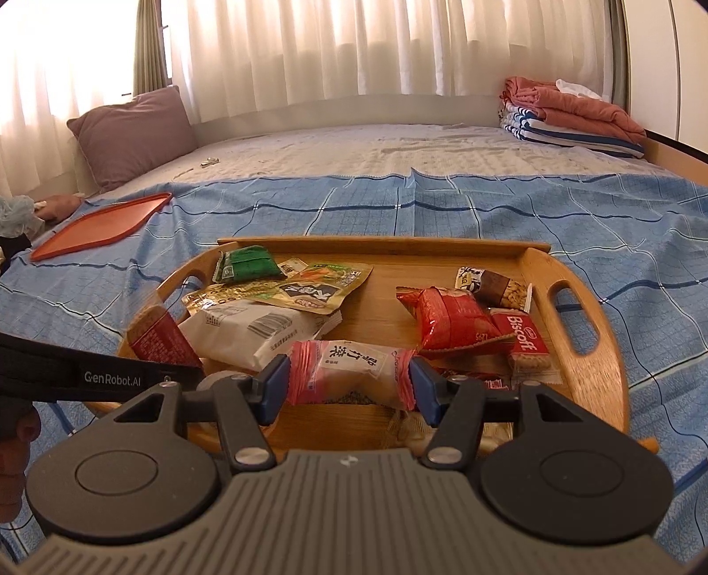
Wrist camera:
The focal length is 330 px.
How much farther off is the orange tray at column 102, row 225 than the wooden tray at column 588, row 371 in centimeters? 40.4 cm
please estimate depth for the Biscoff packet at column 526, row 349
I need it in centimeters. 18.9 cm
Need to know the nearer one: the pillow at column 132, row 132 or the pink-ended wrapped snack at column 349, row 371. The pink-ended wrapped snack
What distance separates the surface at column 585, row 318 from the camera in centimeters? 21.9 cm
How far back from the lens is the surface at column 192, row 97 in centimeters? 136.0 cm
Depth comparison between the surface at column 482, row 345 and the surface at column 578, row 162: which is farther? The surface at column 578, row 162
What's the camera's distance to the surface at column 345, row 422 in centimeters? 17.9 cm
